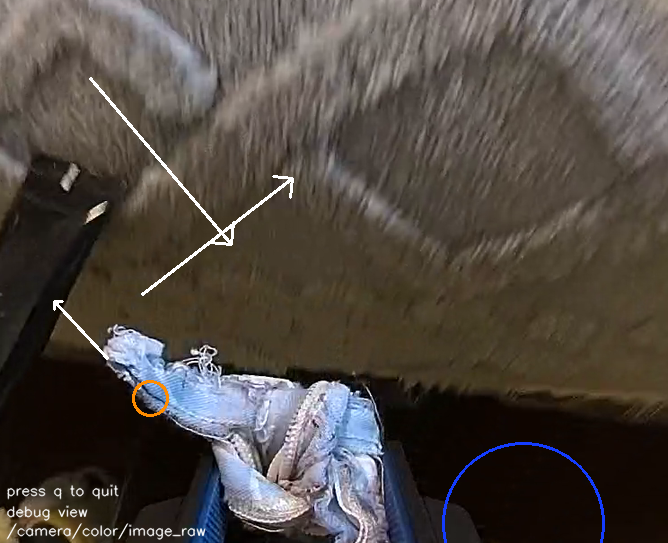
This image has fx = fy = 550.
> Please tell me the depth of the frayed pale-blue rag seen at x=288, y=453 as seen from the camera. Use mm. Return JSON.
{"answer_mm": 103}
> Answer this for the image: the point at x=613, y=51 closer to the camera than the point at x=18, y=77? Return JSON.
{"answer": true}
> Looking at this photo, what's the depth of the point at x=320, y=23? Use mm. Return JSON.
{"answer_mm": 101}
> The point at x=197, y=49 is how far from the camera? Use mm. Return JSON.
{"answer_mm": 108}
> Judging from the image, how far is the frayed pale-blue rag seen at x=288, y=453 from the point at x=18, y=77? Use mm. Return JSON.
{"answer_mm": 113}
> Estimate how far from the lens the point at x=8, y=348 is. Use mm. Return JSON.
{"answer_mm": 115}
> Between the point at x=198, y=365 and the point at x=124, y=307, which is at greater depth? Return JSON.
{"answer": "point at x=124, y=307"}
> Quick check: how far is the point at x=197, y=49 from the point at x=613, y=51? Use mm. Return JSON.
{"answer_mm": 84}
